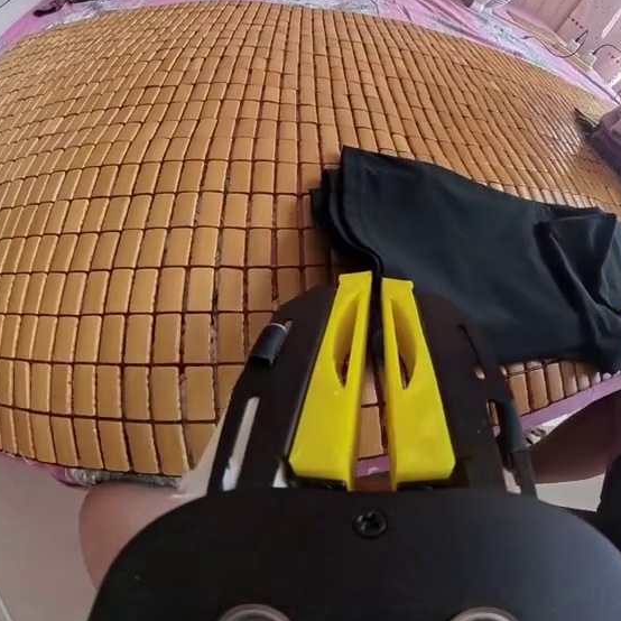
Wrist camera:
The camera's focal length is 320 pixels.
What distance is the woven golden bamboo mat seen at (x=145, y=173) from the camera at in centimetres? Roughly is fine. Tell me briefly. About 32cm.
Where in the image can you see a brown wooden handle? This photo doesn't show any brown wooden handle.
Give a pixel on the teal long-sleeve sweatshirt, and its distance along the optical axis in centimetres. This photo doesn't show any teal long-sleeve sweatshirt.
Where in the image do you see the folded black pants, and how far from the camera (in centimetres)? (x=491, y=259), 30cm
